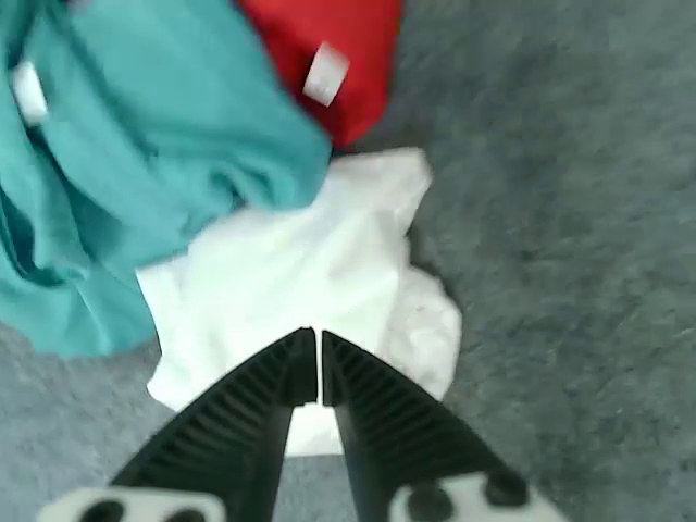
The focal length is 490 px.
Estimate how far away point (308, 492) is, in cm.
27.3
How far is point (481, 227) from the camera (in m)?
0.23
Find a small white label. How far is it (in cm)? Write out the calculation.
Location: (330, 65)
Endpoints: (314, 98), (338, 51)
Size in pixels = √((338 - 314)² + (98 - 51)²) = 53 px
Real size ≈ 2.0 cm
Distance from the camera = focal length · real size / size in pixels = 490 · 2.0 / 53 = 18.5 cm
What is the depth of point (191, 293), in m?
0.22
